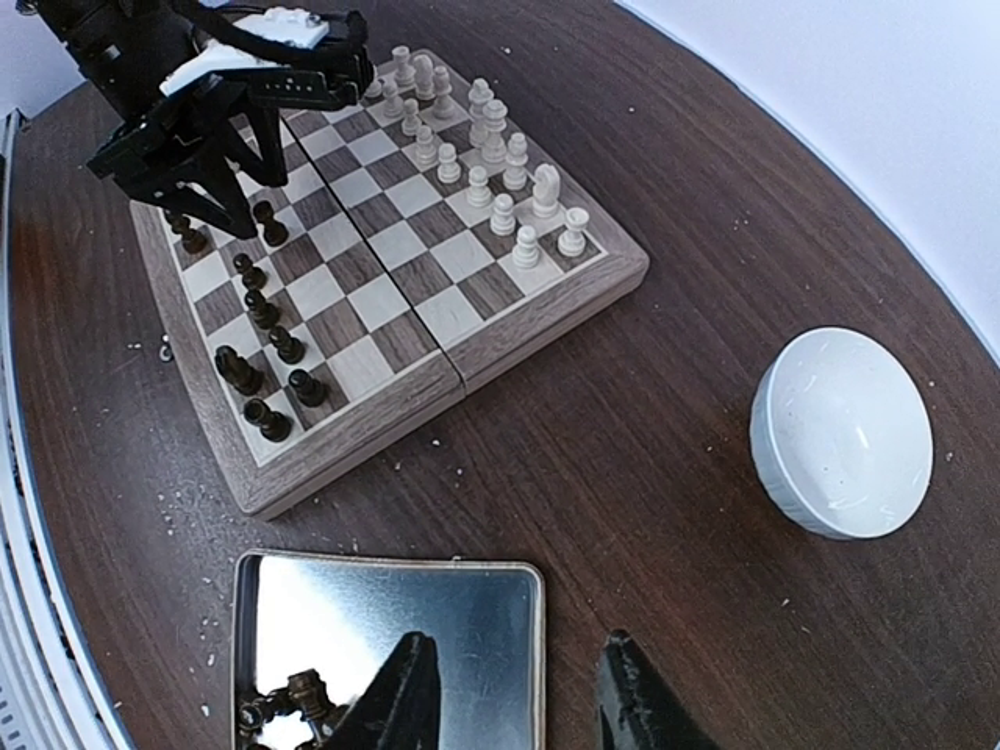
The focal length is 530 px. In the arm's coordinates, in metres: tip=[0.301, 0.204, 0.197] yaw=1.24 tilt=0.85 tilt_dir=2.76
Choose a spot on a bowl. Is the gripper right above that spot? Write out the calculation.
Bowl: pixel (841, 444)
Going straight down, the gripper lands at: (497, 623)
Error right in the image ≈ 0.210 m
Error up in the image ≈ 0.086 m
Image right, in the arm's axes = (cos(yaw), sin(yaw)) = (cos(1.24), sin(1.24)) = (0.325, 0.946)
Image up, in the arm's axes = (-sin(yaw), cos(yaw)) = (-0.946, 0.325)
Move = error right * image right + error up * image up = 0.210 * (0.325, 0.946) + 0.086 * (-0.946, 0.325) = (-0.013, 0.227) m
New position = tip + move = (0.301, 0.204) + (-0.013, 0.227) = (0.288, 0.431) m
Distance to move = sqrt((-0.013)^2 + 0.227^2) = 0.227 m
Lined up (within 0.02 m)? 0.227 >= 0.02, so no
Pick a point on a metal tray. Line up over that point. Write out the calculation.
Metal tray: pixel (324, 613)
Going straight down, the gripper lands at: (497, 623)
Error right in the image ≈ -0.094 m
Error up in the image ≈ 0.000 m
Image right, in the arm's axes = (cos(yaw), sin(yaw)) = (cos(1.24), sin(1.24)) = (0.325, 0.946)
Image up, in the arm's axes = (-sin(yaw), cos(yaw)) = (-0.946, 0.325)
Move = error right * image right + error up * image up = -0.094 * (0.325, 0.946) + 0.000 * (-0.946, 0.325) = (-0.031, -0.089) m
New position = tip + move = (0.301, 0.204) + (-0.031, -0.089) = (0.270, 0.115) m
Distance to move = sqrt((-0.031)^2 + (-0.089)^2) = 0.094 m
Already lined up (within 0.02 m)? 0.094 >= 0.02, so no
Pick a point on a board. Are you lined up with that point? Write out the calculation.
Board: pixel (408, 303)
Going straight down, the gripper lands at: (497, 623)
Error right in the image ≈ -0.052 m
Error up in the image ≈ 0.177 m
Image right, in the arm's axes = (cos(yaw), sin(yaw)) = (cos(1.24), sin(1.24)) = (0.325, 0.946)
Image up, in the arm's axes = (-sin(yaw), cos(yaw)) = (-0.946, 0.325)
Move = error right * image right + error up * image up = -0.052 * (0.325, 0.946) + 0.177 * (-0.946, 0.325) = (-0.184, 0.008) m
New position = tip + move = (0.301, 0.204) + (-0.184, 0.008) = (0.117, 0.212) m
Distance to move = sqrt((-0.184)^2 + 0.008^2) = 0.184 m
Lined up (within 0.02 m)? 0.184 >= 0.02, so no
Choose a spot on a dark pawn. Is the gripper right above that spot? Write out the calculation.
Dark pawn: pixel (272, 422)
Going straight down, the gripper lands at: (497, 623)
Error right in the image ≈ -0.118 m
Error up in the image ≈ 0.096 m
Image right, in the arm's axes = (cos(yaw), sin(yaw)) = (cos(1.24), sin(1.24)) = (0.325, 0.946)
Image up, in the arm's axes = (-sin(yaw), cos(yaw)) = (-0.946, 0.325)
Move = error right * image right + error up * image up = -0.118 * (0.325, 0.946) + 0.096 * (-0.946, 0.325) = (-0.129, -0.080) m
New position = tip + move = (0.301, 0.204) + (-0.129, -0.080) = (0.172, 0.124) m
Distance to move = sqrt((-0.129)^2 + (-0.080)^2) = 0.152 m
Lined up (within 0.02 m)? 0.152 >= 0.02, so no
